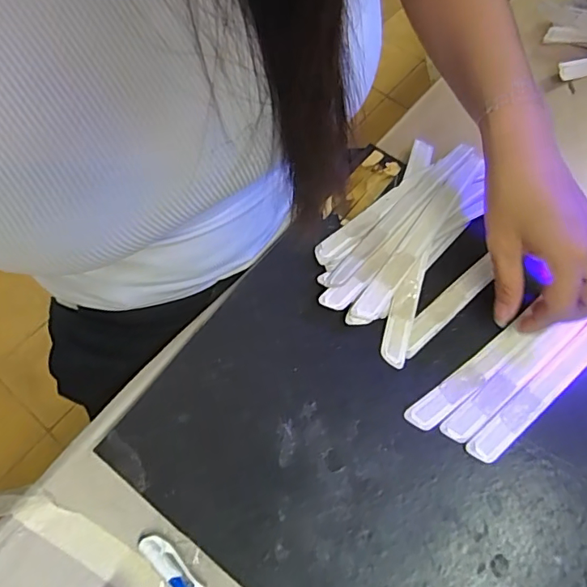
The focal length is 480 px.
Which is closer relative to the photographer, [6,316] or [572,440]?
[572,440]

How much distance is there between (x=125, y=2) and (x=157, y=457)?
262 mm

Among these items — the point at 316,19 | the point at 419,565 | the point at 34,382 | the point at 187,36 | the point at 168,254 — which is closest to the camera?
the point at 316,19

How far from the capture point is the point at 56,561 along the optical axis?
13.29 inches

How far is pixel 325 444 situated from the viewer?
0.33 meters

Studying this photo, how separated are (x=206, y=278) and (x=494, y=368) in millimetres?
224

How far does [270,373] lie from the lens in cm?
34.2

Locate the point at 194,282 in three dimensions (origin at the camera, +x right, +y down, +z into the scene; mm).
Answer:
(-73, -11, 386)

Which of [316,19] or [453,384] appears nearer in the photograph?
[316,19]

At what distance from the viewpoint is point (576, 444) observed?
312 mm

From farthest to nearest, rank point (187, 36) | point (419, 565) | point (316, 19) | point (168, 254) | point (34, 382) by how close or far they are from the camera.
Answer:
point (34, 382)
point (168, 254)
point (419, 565)
point (187, 36)
point (316, 19)

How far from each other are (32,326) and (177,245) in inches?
38.14

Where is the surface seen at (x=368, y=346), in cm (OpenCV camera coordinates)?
(5.6, 3.6, 34.5)

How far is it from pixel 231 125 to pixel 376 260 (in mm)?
168

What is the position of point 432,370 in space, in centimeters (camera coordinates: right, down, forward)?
(10.0, 5.2, 33.7)

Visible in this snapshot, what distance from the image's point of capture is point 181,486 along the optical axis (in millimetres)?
325

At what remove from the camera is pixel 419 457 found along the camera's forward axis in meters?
0.32

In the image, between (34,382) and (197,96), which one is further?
(34,382)

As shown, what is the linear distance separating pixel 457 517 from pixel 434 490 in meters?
0.02

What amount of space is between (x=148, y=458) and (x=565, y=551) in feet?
0.86

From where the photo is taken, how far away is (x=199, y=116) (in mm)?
208

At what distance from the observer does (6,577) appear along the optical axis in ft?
1.10

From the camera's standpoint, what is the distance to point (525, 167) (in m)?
0.27
